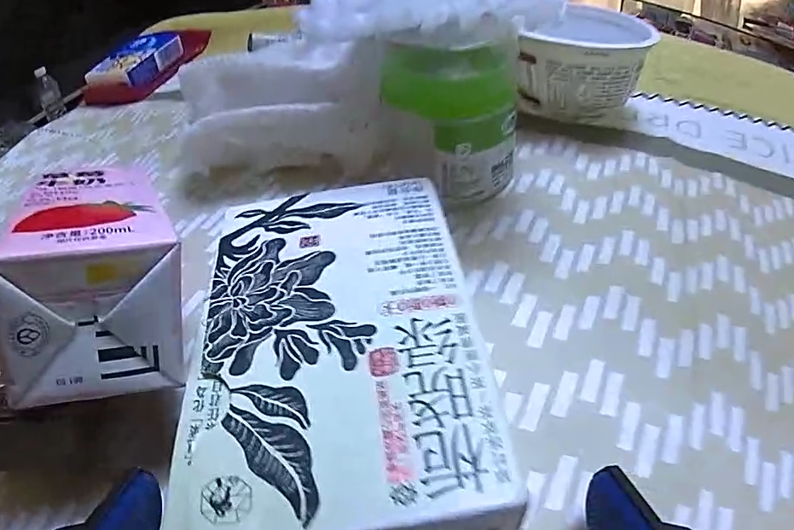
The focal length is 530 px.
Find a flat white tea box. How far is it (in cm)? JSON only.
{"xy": [339, 368], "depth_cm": 12.8}
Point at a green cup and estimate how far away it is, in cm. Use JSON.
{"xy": [450, 107], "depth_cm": 17.9}
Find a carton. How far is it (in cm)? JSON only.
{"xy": [84, 291], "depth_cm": 10.7}
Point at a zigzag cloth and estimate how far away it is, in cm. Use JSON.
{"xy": [719, 368], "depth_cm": 14.9}
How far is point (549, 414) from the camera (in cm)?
14.8
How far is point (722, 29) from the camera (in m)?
1.73
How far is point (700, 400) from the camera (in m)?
0.14
